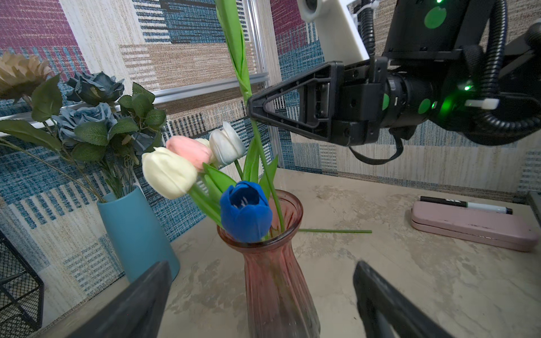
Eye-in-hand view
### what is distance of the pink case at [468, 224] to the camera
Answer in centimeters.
Roughly 36.5 cm from the viewpoint.

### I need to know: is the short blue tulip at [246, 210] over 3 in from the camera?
yes

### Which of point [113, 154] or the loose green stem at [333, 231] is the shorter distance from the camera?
It looks like point [113, 154] is nearer.

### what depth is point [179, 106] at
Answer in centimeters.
It's about 58.6 cm away.

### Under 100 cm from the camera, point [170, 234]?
yes

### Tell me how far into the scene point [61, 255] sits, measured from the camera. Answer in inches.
Estimated at 16.8 in.

